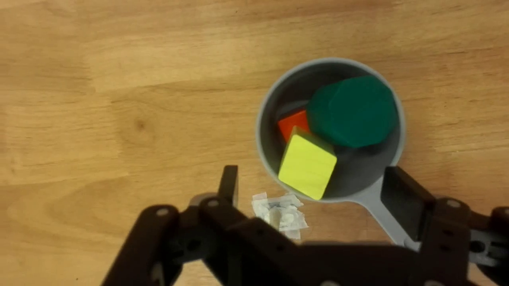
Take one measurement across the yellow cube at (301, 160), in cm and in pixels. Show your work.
Actual span ~ 2.9 cm
Endpoints: (284, 153), (331, 173)
Apparent span = sqrt((331 - 284)**2 + (173 - 153)**2) = 51 px
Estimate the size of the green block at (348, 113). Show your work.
Actual span ~ 5.3 cm
Endpoints: (308, 122), (394, 104)
Apparent span = sqrt((394 - 308)**2 + (122 - 104)**2) = 88 px
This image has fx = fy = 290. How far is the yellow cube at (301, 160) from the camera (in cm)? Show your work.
Depth = focal length * actual span / apparent span = 290 * 2.9 / 51 = 16.5 cm
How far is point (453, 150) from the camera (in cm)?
22.0
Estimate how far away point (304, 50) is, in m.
0.22
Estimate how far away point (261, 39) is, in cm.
22.0
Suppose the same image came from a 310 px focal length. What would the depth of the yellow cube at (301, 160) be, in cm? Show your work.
Depth = focal length * actual span / apparent span = 310 * 2.9 / 51 = 17.6 cm
